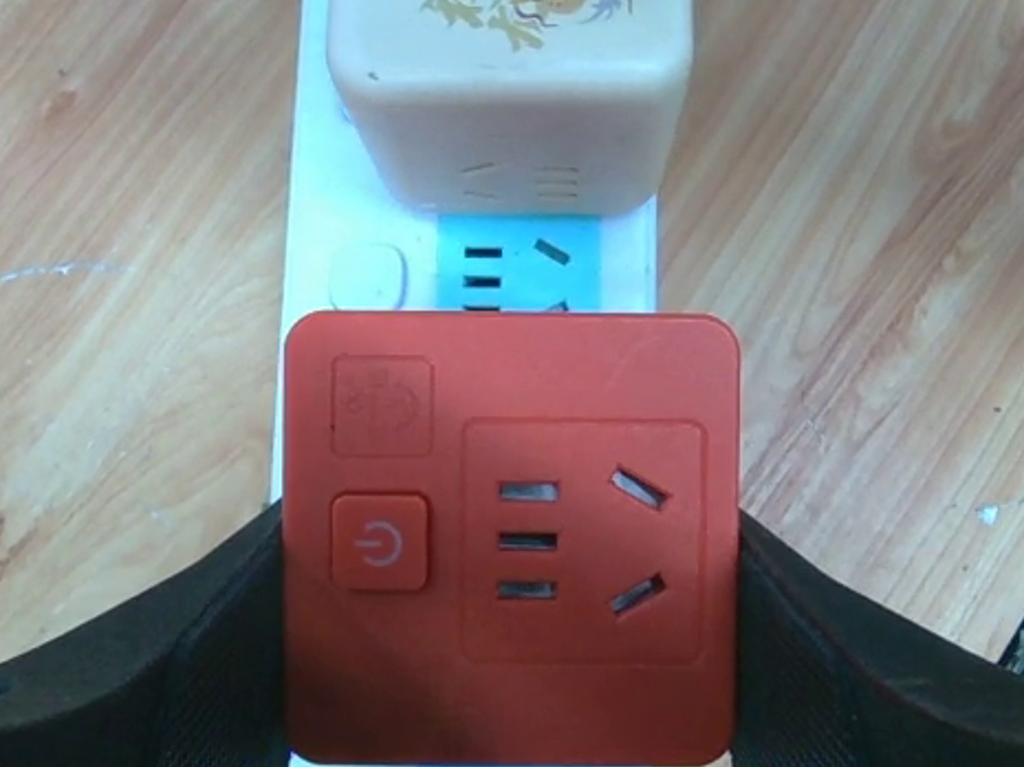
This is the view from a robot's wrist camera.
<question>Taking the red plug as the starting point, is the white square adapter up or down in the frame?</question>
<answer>up</answer>
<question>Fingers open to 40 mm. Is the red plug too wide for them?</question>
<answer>yes</answer>
